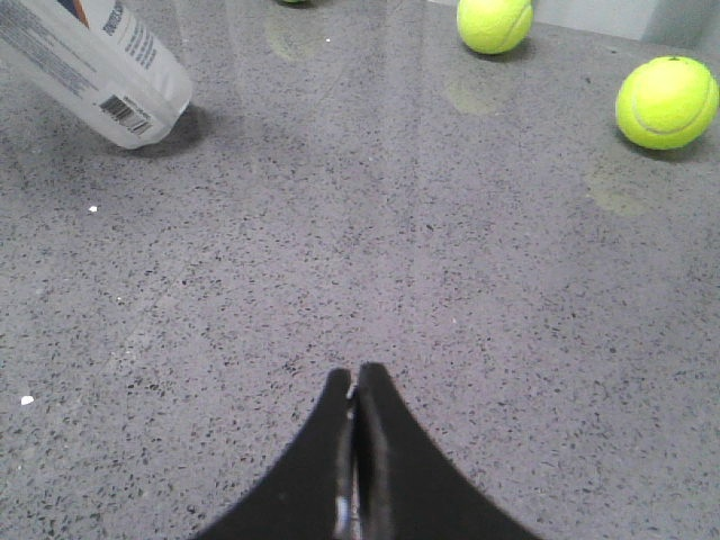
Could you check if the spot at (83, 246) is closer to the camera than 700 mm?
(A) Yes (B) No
(A) Yes
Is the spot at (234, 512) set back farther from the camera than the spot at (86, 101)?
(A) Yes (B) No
(B) No
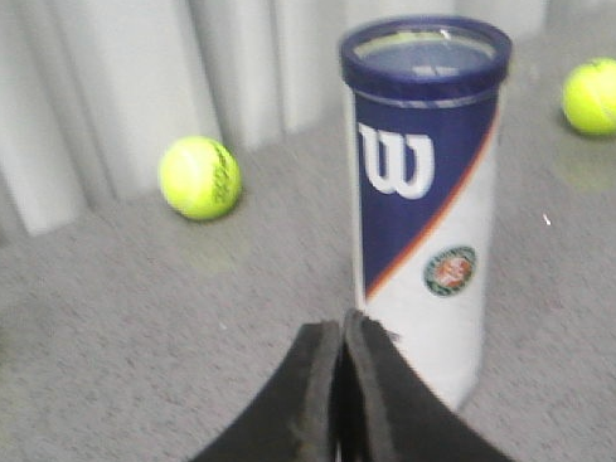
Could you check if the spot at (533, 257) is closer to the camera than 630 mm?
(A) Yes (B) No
(A) Yes
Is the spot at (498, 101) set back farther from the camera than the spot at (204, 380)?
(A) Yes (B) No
(B) No
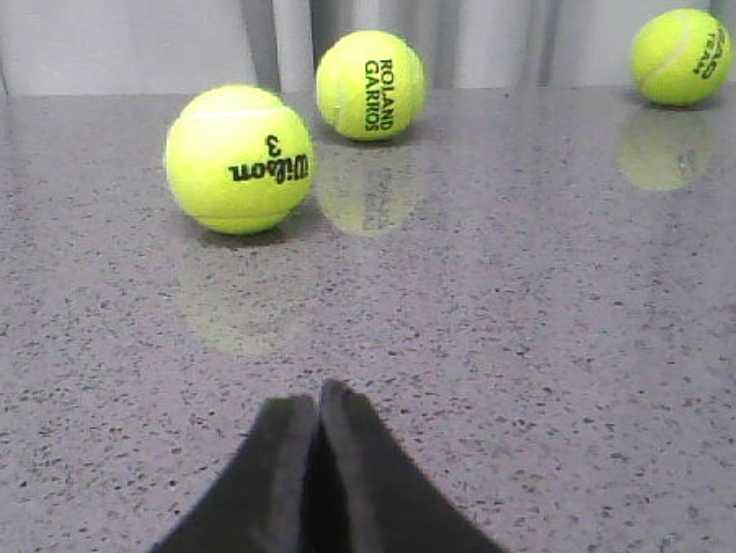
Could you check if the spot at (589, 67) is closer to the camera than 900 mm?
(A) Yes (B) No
(A) Yes
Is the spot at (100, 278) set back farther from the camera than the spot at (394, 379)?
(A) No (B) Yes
(B) Yes
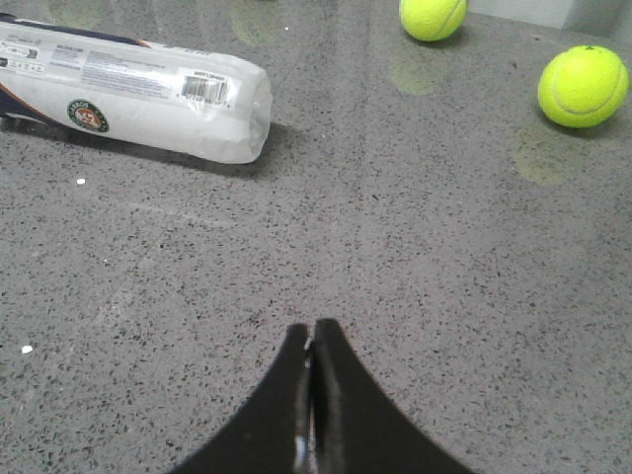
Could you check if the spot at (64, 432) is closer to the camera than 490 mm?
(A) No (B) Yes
(B) Yes
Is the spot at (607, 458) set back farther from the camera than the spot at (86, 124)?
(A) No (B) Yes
(A) No
